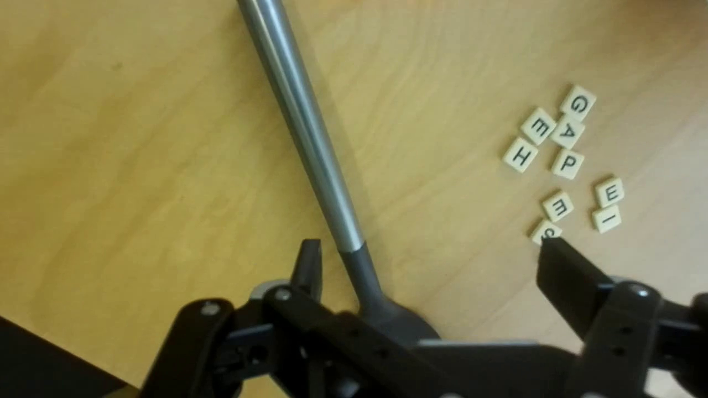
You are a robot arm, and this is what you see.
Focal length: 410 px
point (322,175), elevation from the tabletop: 2.8 cm.
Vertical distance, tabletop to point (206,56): 0.0 cm.
